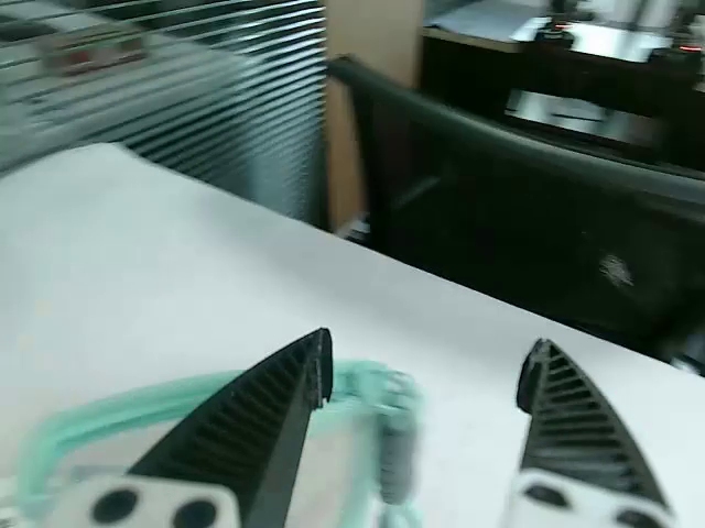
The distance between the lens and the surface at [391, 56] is 130.8 cm.
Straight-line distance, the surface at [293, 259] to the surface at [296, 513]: 26.3 cm.
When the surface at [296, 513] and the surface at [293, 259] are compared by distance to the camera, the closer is the surface at [296, 513].
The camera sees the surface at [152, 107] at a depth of 88.6 cm.
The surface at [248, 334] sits 45.0 cm from the camera.
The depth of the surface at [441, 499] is 35.4 cm.
